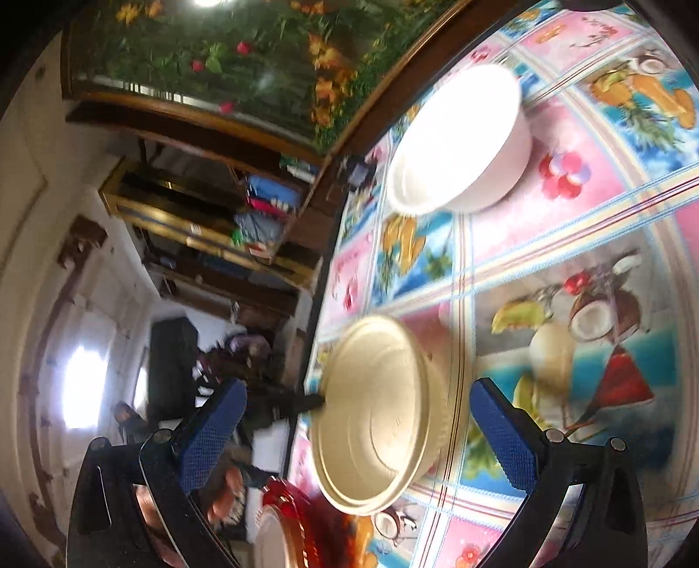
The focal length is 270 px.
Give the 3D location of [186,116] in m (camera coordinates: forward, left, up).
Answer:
(0.999, 0.945, 1.019)

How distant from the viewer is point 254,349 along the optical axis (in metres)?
3.448

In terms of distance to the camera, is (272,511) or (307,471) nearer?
(272,511)

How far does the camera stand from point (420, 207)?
0.167 m

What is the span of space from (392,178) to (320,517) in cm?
36.4

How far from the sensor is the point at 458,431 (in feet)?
0.478

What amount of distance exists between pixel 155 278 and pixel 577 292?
5098mm

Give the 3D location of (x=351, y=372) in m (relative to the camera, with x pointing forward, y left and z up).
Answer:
(0.228, 0.004, -0.062)

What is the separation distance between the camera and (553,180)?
0.426ft

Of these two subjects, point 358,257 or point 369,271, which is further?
point 358,257

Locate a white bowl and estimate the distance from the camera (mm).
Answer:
[459,140], 206 mm

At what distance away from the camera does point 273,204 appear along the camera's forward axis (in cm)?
179.7

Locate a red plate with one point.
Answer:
[297,520]

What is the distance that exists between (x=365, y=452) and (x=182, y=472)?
0.186 m

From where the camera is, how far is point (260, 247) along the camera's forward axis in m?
1.986

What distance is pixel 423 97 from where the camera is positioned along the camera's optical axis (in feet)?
1.179

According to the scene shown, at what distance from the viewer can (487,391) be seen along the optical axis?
0.094 m

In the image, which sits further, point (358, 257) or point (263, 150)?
point (263, 150)

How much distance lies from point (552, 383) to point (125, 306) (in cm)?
517.4

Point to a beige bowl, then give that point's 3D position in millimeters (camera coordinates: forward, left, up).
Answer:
(380,415), at (219, -20, -100)
